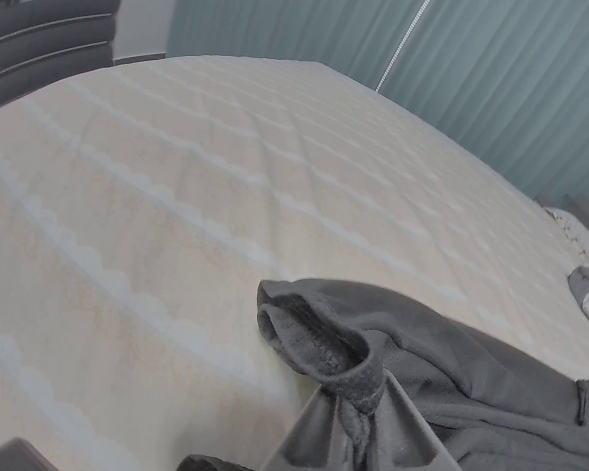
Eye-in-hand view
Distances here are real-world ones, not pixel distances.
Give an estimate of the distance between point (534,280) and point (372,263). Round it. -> around 38 centimetres
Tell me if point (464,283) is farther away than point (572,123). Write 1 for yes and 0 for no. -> 0
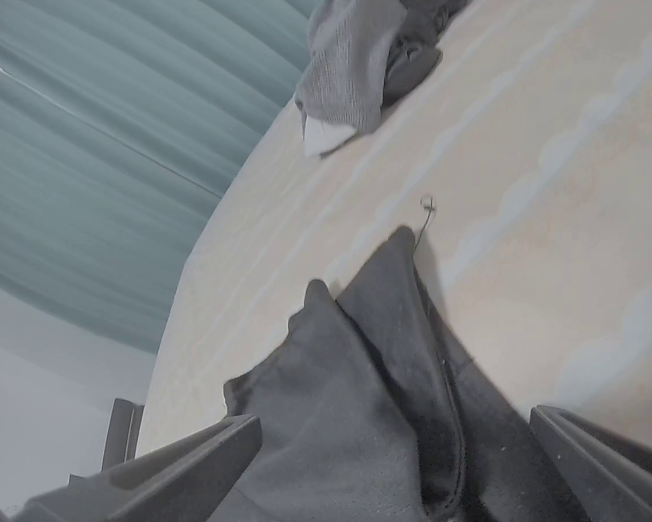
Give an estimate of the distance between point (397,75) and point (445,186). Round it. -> around 15 centimetres
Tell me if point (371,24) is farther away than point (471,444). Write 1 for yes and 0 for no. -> 1
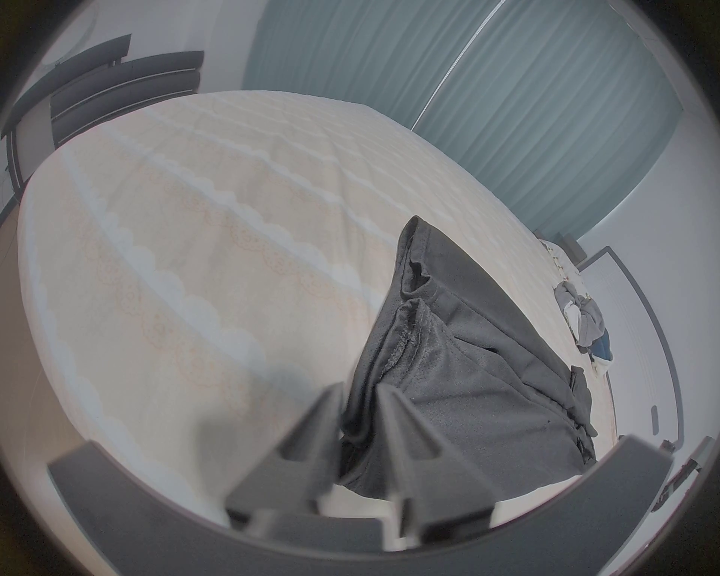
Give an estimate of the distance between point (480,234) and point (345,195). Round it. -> around 29 centimetres
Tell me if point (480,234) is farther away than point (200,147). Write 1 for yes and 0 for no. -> 1
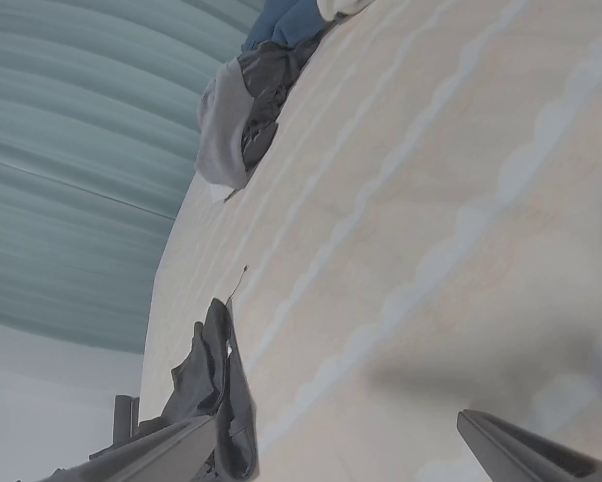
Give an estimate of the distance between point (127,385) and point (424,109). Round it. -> around 297 centimetres
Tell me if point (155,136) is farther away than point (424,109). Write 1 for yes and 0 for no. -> 1
